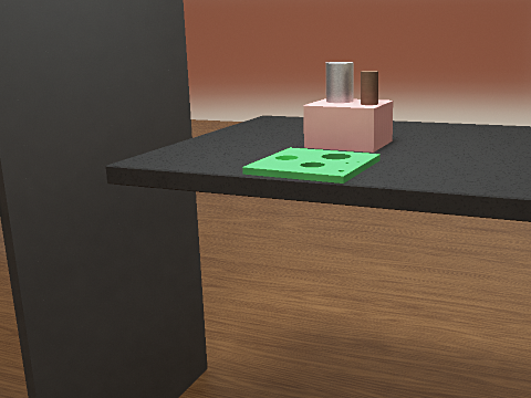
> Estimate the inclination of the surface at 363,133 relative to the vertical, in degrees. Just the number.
0
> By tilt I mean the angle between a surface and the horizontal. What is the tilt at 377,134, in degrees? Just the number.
90
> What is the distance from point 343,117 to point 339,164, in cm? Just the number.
16.2
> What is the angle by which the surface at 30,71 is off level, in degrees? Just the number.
90
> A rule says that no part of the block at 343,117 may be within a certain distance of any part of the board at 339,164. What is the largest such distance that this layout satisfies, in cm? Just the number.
5.7
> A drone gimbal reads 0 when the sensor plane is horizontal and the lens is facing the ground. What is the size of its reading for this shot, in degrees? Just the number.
75
